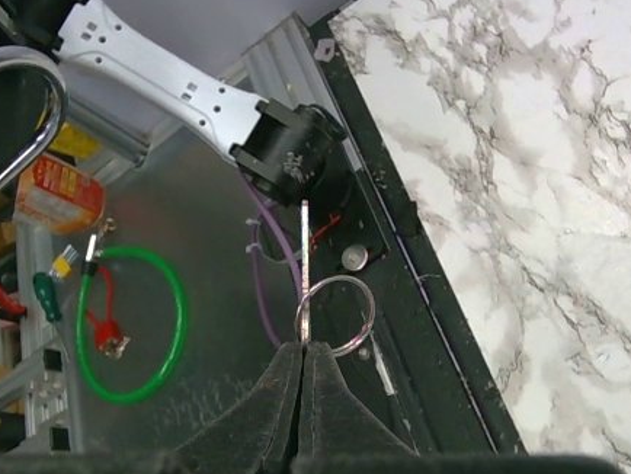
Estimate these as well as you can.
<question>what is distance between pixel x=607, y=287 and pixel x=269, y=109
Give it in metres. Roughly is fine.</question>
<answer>That's roughly 0.33m.</answer>
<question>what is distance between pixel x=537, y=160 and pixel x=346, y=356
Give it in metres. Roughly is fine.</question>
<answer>That's roughly 0.26m.</answer>
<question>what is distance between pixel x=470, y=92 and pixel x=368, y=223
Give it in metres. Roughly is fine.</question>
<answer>That's roughly 0.17m.</answer>
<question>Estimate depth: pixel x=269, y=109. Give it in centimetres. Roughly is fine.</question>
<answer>Maybe 53cm.</answer>
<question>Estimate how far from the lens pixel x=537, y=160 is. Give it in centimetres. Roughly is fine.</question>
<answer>The depth is 53cm.</answer>
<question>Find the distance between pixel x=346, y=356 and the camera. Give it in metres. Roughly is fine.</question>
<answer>The depth is 0.56m.</answer>
